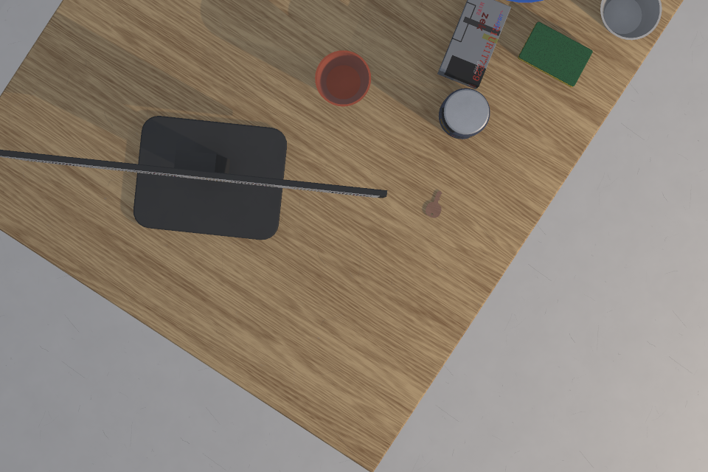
**Question:** Which of the key seen at 434,206 and the spot at pixel 44,345 is at the front, depth-wise?
**Answer:** the key seen at 434,206

**Question:** Which of the box seen at 473,41 and the spot at pixel 134,364 is at the front, depth-wise?
**Answer:** the box seen at 473,41

**Question:** Which of the sponge seen at 554,54 and the spot at pixel 641,79 is at the front, depth-wise?
**Answer:** the sponge seen at 554,54

**Question:** I want to know how far the spot at pixel 282,140 is from the camera.
**Answer:** around 2.68 m

